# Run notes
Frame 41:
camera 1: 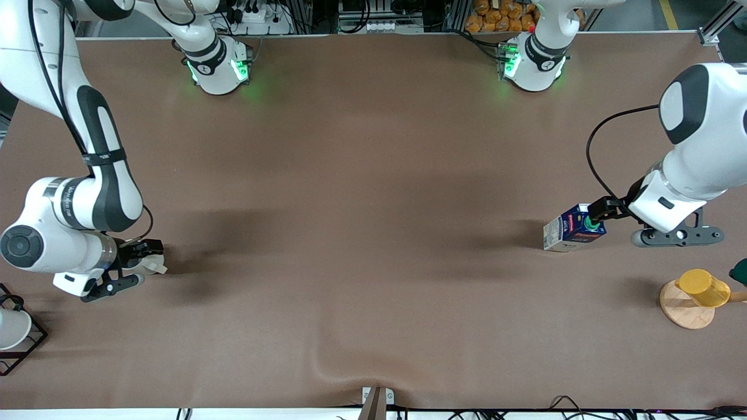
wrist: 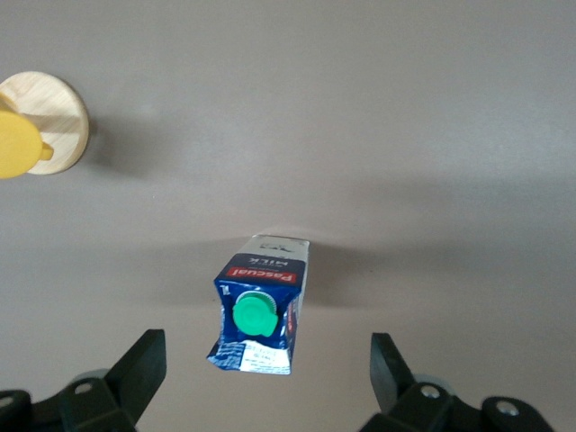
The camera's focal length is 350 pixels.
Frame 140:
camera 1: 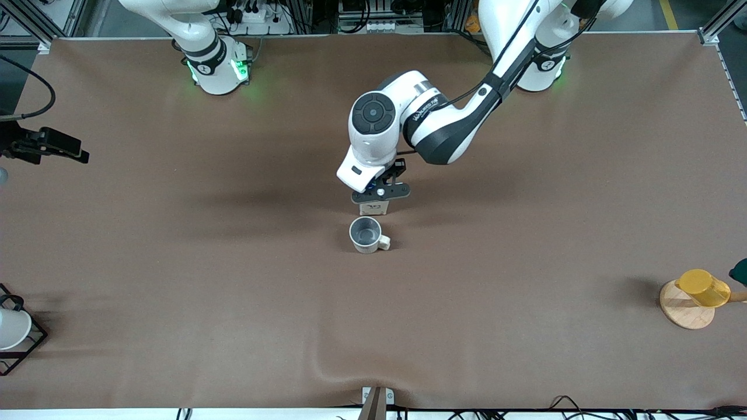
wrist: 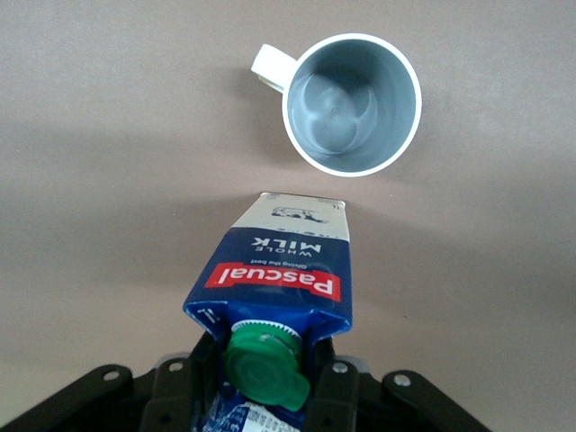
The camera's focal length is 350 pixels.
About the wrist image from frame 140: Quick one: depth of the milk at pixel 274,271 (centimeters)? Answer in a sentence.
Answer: The camera is separated from the milk at pixel 274,271 by 15.7 cm.
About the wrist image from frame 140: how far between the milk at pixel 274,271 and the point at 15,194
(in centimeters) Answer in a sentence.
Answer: The estimated distance from the point at 15,194 to the milk at pixel 274,271 is 30.4 cm.
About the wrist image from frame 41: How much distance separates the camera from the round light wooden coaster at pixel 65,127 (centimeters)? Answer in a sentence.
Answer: Relative to the camera, the round light wooden coaster at pixel 65,127 sits at a depth of 44.8 cm.
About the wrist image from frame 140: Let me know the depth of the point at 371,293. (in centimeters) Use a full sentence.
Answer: The camera's distance to the point at 371,293 comes out to 34.3 cm.
